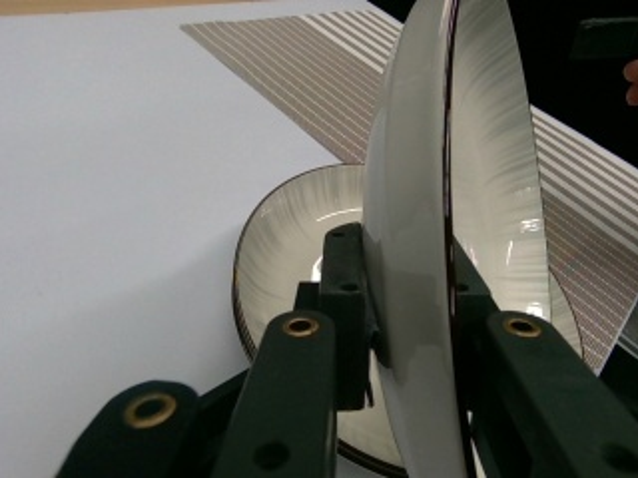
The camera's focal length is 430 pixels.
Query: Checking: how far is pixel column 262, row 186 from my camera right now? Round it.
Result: 30cm.
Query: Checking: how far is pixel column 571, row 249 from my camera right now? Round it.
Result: 33cm.
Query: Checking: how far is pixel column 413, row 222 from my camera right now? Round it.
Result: 7cm.
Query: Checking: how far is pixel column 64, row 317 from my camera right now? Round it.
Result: 21cm.
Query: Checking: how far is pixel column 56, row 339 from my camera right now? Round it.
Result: 20cm.
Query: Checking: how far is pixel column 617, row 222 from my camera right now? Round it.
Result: 37cm.
